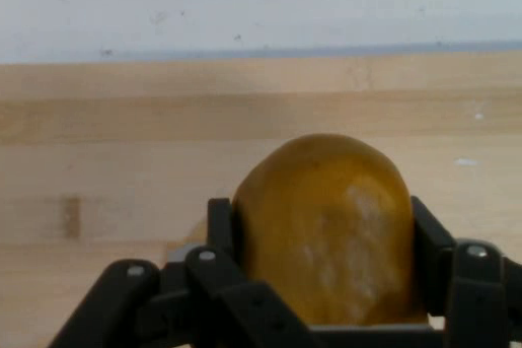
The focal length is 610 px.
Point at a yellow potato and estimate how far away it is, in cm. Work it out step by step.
Location: (329, 230)
Edge pixels: (241, 245), (413, 222)
Apparent span = sqrt((413 - 241)**2 + (245 - 222)**2) = 174 px
Actual span ~ 4.6 cm
Distance = focal length * actual span / apparent span = 610 * 4.6 / 174 = 16.1 cm
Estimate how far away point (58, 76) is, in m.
0.32
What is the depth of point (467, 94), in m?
0.31
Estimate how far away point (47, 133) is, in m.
0.31
